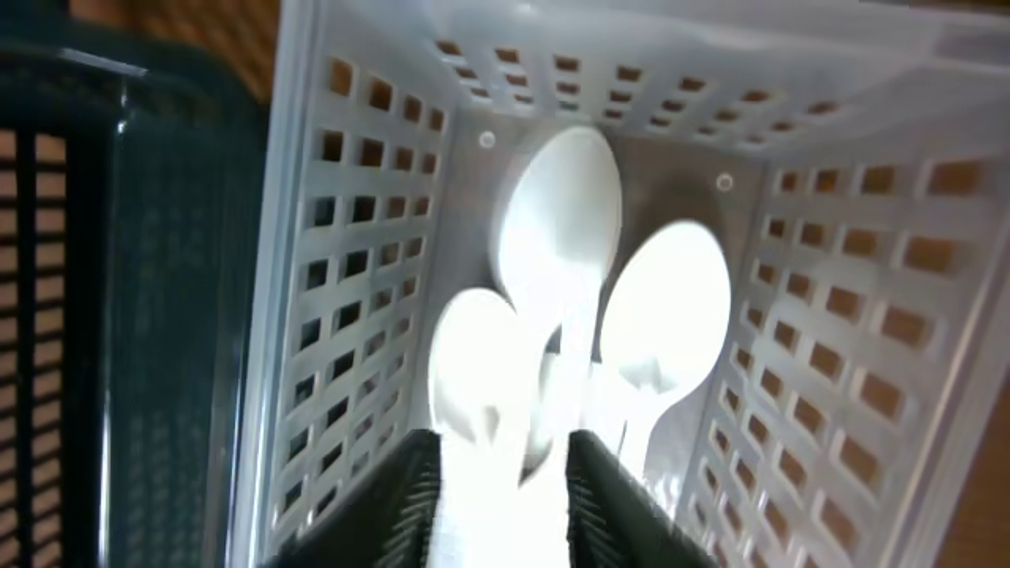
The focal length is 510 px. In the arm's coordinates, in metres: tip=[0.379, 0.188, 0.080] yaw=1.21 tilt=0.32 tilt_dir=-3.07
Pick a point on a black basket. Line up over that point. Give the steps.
Black basket: pixel (131, 119)
Where the gripper would land: (534, 351)
Offset right in the image ≈ -0.143 m
Offset up in the image ≈ 0.080 m
Image right, in the arm's axes = (cos(yaw), sin(yaw)) = (cos(1.21), sin(1.21)) = (0.353, 0.936)
Image up, in the arm's axes = (-sin(yaw), cos(yaw)) = (-0.936, 0.353)
Move = offset right × image right + offset up × image up = -0.143 × (0.353, 0.936) + 0.080 × (-0.936, 0.353) = (-0.125, -0.106) m
Goal = tip + move = (0.379, 0.188) + (-0.125, -0.106) = (0.254, 0.082) m
Length of the move = √((-0.125)² + (-0.106)²) = 0.164 m
Lined up to begin with (within 0.02 m)? 0.164 ≥ 0.02, so no
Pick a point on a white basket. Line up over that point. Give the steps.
White basket: pixel (832, 101)
Where the gripper would land: (534, 351)
Offset right in the image ≈ 0.062 m
Offset up in the image ≈ 0.070 m
Image right, in the arm's axes = (cos(yaw), sin(yaw)) = (cos(1.21), sin(1.21)) = (0.353, 0.936)
Image up, in the arm's axes = (-sin(yaw), cos(yaw)) = (-0.936, 0.353)
Move = offset right × image right + offset up × image up = 0.062 × (0.353, 0.936) + 0.070 × (-0.936, 0.353) = (-0.044, 0.083) m
Goal = tip + move = (0.379, 0.188) + (-0.044, 0.083) = (0.335, 0.271) m
Length of the move = √((-0.044)² + 0.083²) = 0.094 m
Lined up to begin with (within 0.02 m)? 0.094 ≥ 0.02, so no
